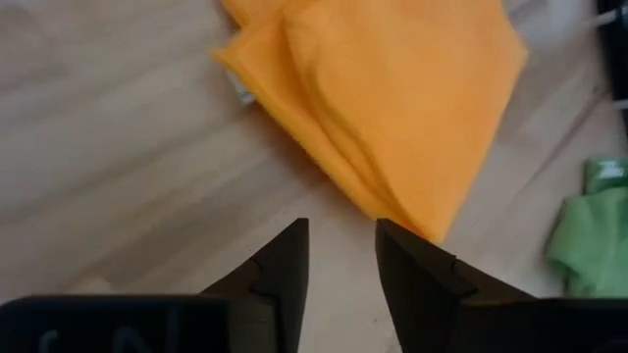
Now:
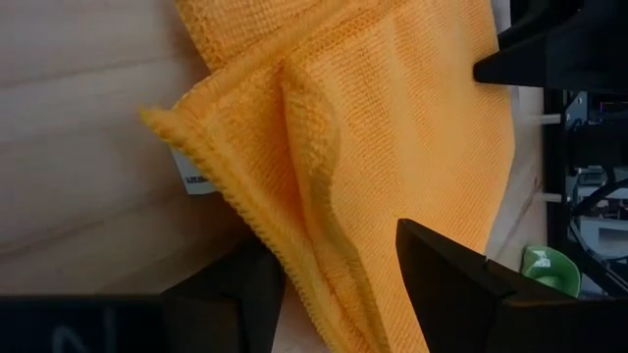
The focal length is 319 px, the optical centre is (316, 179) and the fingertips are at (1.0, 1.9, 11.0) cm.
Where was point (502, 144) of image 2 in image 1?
[505, 49]
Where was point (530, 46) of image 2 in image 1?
out of view
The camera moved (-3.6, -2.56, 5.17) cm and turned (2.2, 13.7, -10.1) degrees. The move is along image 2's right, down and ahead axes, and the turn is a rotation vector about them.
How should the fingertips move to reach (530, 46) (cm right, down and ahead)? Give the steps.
Match in image 1: out of view, so can't triangulate
Depth ≈ 17.2 cm
Right of the camera ≈ 11.7 cm
Down from the camera ≈ -7.3 cm
Offset = (right, down, depth) − fingertips = (11.7, -7.3, 17.2) − (1.0, 1.9, 11.0) = (10.7, -9.2, 6.2) cm
If I closed now, would that point be between the fingertips? no
